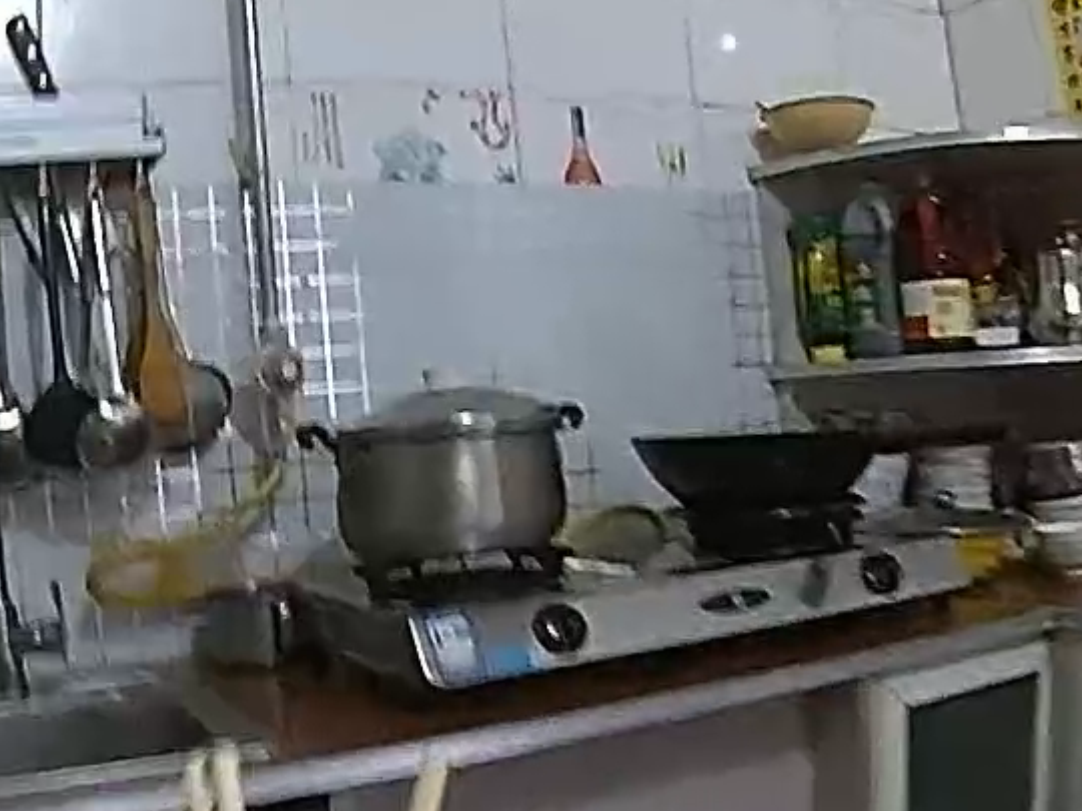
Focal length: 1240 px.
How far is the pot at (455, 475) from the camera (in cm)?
125.4
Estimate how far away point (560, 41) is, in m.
1.691
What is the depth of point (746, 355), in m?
1.836
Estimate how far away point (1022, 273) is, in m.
1.682
